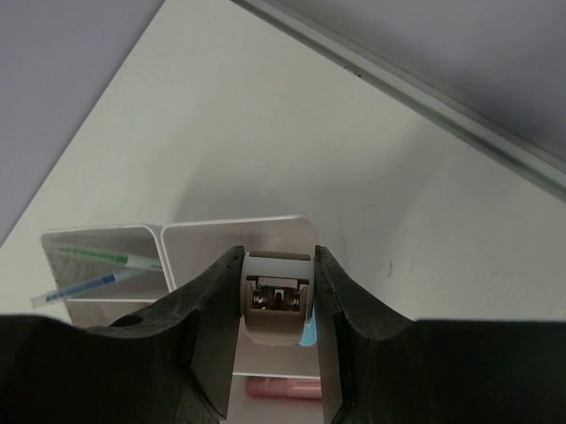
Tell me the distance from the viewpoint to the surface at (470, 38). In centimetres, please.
about 25.1 centimetres

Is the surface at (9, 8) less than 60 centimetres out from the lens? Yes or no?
yes

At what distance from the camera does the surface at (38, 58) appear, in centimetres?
about 34.5 centimetres

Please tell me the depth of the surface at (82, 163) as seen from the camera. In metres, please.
about 0.415 metres

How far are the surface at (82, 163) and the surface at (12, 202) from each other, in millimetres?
about 92 millimetres

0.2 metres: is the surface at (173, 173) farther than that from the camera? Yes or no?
yes

